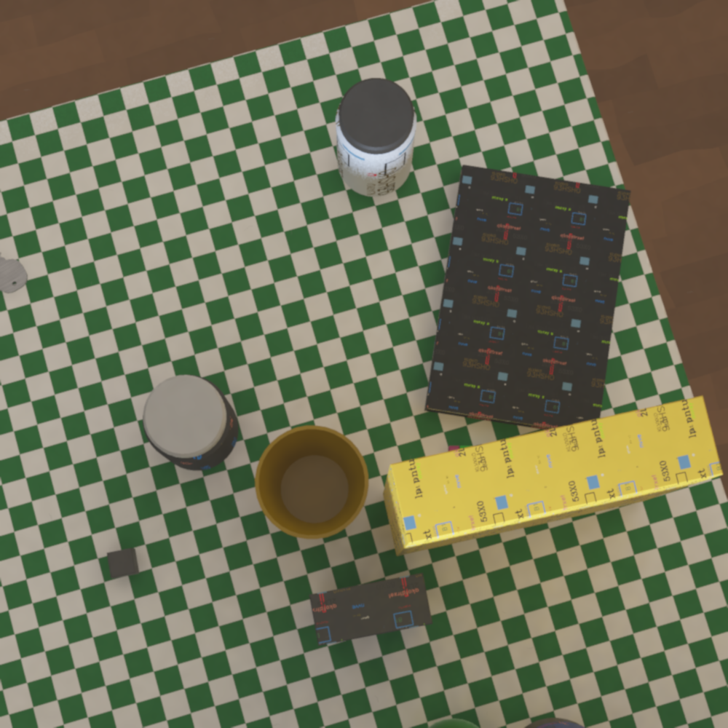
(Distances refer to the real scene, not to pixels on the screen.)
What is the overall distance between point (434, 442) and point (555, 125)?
29.7 centimetres

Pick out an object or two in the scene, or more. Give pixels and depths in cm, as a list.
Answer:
- jar [375,136]: 118.0 cm
- block [123,563]: 124.3 cm

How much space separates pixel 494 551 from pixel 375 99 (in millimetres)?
385

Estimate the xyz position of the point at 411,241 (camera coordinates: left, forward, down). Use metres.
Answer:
(-0.041, 1.307, -0.105)

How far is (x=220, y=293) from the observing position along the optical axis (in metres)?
1.30

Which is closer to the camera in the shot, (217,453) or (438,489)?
(438,489)

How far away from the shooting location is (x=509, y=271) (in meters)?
1.28

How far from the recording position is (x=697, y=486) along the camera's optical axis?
1.28 meters

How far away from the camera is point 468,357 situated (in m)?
1.27

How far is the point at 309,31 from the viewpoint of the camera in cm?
218.3

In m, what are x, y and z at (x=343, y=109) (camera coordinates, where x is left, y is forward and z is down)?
(0.016, 1.183, -0.198)

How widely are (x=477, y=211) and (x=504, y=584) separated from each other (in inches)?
12.38

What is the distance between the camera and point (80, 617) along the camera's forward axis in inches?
49.49

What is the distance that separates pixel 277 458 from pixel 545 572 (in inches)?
9.60

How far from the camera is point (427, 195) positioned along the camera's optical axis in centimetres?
131.3

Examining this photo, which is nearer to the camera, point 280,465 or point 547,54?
point 280,465

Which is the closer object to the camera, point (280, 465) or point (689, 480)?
point (689, 480)

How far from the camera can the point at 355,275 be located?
1.30 metres
